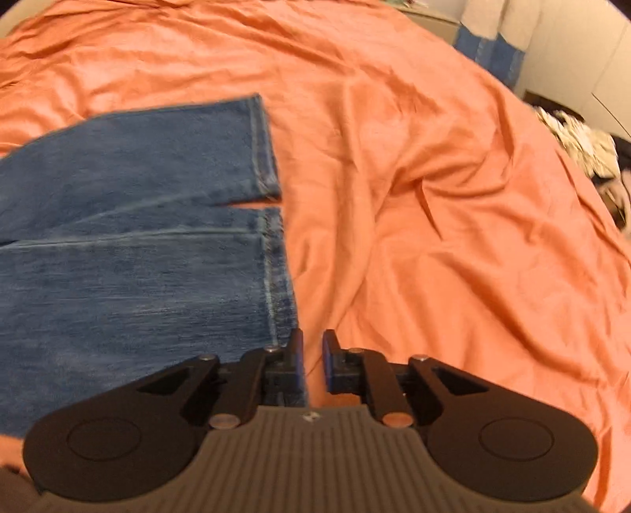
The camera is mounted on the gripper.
Not the pixel distance, the real one: how far is the point at <223, 327> from the point at <379, 116>, in cm? A rough figure will do. Digits only.
26

Not the pixel distance, the real one: how far is the point at <91, 248> from the point at <355, 161>, in cm? A rough figure will do. Digits only.
22

Not the pixel distance, the real one: how far is the point at <307, 111> from the point at <426, 302>, in cm? A rough figure will do. Digits only.
23

Find the depth of the point at <379, 116>. Use cm. A rough figure will do. Digits only.
28

What's the z-distance of the point at <223, 327> from the camera, in cm? A rough figure will do. Digits only.
18

What's the z-distance of the point at <91, 248> from the camera, in cm? A rough figure will do. Digits only.
18

Estimate depth: the point at <214, 140>. Use cm. A rough figure will do. Digits only.
26

Need depth of the point at <307, 111> from the camera. Use cm. A rough figure will do. Digits only.
29

